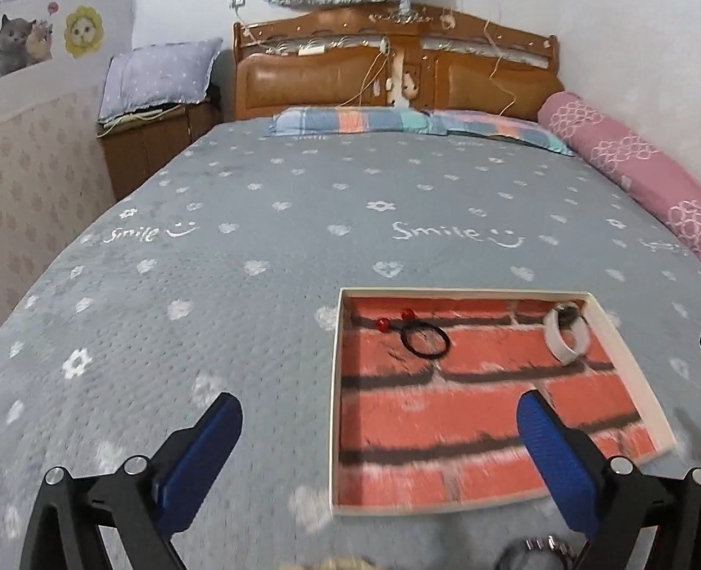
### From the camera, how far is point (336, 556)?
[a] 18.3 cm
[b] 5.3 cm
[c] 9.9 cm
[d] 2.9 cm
a

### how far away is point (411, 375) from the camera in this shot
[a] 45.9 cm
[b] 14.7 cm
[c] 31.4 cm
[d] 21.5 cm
c

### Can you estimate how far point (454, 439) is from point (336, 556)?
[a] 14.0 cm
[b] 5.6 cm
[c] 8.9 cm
a

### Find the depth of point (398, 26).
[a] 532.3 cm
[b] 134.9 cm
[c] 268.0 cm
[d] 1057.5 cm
b

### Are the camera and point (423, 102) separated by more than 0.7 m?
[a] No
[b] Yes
b

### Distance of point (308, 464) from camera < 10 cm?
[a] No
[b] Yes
a

